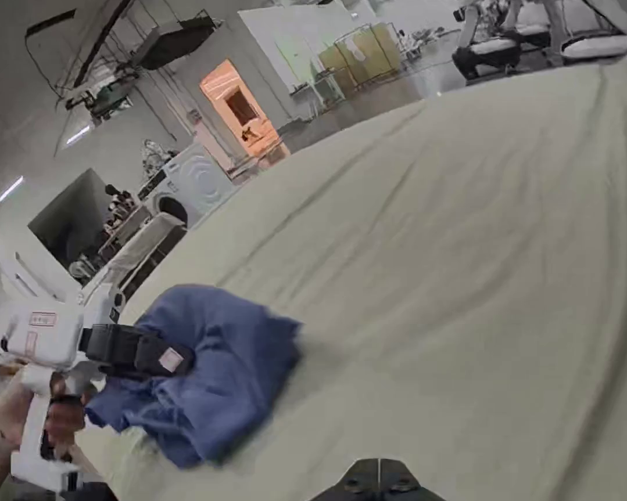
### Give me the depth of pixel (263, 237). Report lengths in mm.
628 millimeters.

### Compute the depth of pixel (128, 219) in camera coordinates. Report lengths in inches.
123.1 inches.

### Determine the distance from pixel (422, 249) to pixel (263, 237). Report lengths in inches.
14.7 inches.

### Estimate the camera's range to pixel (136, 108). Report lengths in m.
7.069 meters.

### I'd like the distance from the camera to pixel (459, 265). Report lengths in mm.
267 millimeters.

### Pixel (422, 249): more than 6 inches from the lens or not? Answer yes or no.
Yes.

